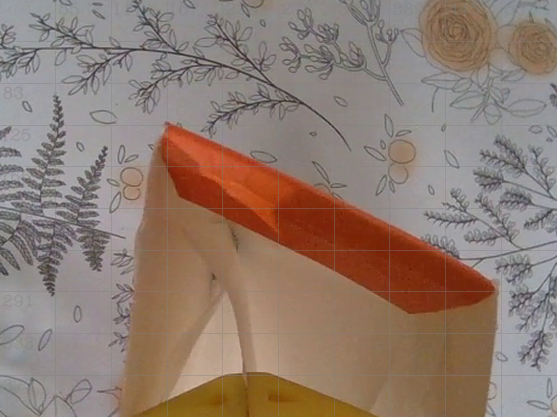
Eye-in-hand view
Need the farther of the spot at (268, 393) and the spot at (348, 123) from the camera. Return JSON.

{"estimate": "spot at (348, 123)"}

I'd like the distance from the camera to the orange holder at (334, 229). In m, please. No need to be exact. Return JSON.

{"estimate_m": 0.07}

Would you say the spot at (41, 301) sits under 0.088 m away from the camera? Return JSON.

{"estimate": false}

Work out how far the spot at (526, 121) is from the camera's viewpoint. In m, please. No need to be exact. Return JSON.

{"estimate_m": 0.23}

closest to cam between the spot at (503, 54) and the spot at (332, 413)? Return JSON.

{"estimate": "spot at (332, 413)"}

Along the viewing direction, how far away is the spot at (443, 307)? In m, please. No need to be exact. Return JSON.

{"estimate_m": 0.08}

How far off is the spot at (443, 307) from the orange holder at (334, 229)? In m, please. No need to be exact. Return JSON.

{"estimate_m": 0.02}

